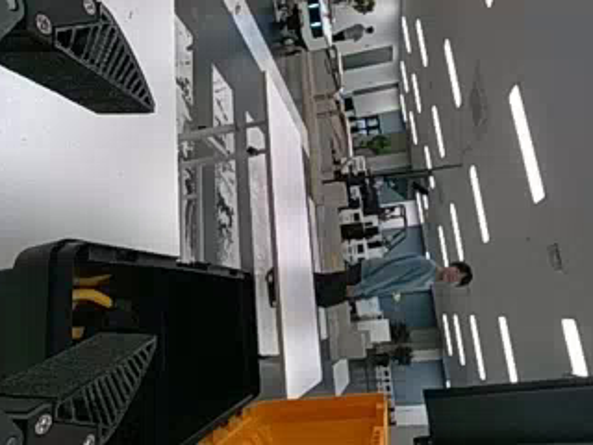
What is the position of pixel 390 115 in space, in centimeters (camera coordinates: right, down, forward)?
(171.7, -195.7, 734.7)

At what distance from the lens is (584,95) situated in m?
3.105

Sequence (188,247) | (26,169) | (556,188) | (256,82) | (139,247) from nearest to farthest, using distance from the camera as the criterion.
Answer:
(26,169), (139,247), (188,247), (556,188), (256,82)

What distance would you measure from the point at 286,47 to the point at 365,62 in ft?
7.109

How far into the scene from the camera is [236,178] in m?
3.238

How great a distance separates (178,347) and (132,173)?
266 mm

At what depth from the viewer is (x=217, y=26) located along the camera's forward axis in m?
3.204

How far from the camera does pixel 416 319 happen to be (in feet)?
27.681

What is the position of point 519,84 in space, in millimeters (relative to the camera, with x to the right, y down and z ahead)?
(2355, -1459, 4183)

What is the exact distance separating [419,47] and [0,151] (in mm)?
7579

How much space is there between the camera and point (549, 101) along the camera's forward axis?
11.934ft

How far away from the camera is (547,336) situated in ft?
13.726

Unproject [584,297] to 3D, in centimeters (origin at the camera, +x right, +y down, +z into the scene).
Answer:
(246.7, 64.3, 339.3)

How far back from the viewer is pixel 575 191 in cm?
336.0

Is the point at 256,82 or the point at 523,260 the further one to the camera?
the point at 523,260

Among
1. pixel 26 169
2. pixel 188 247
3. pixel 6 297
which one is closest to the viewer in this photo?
pixel 6 297

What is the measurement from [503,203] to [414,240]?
2.970m

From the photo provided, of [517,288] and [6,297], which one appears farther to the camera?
[517,288]

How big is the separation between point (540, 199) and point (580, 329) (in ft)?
4.124

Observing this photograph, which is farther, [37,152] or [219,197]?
[219,197]

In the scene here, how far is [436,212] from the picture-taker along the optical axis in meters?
7.349

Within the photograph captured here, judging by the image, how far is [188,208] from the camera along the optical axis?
2.310 m

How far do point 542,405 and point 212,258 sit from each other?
6.211 ft
